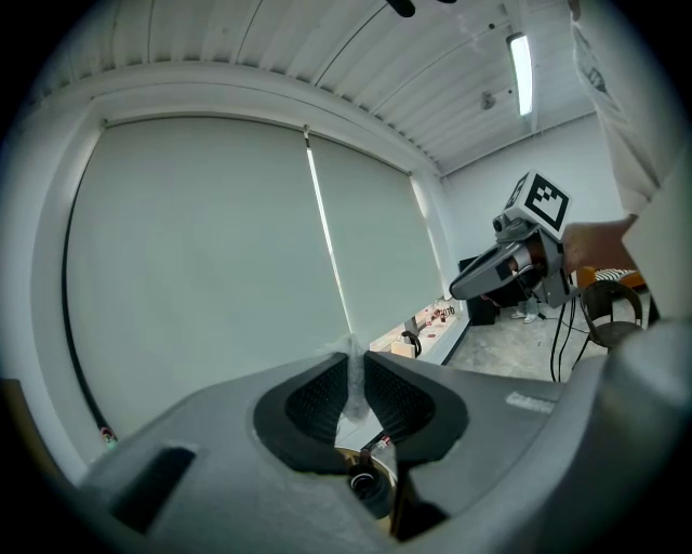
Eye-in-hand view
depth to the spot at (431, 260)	218.5 cm
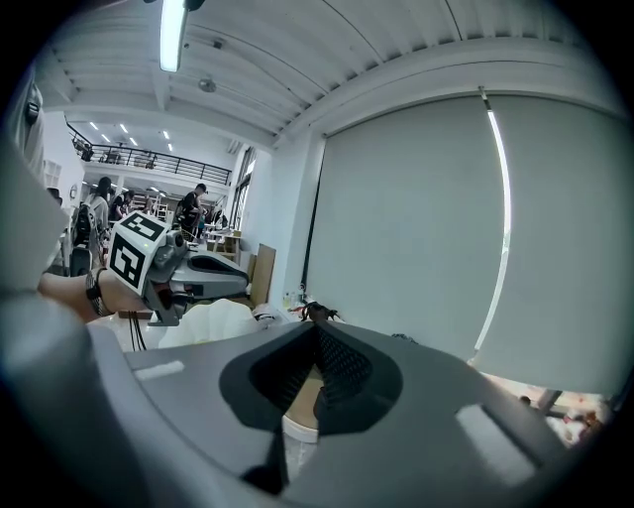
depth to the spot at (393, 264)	104.9 cm
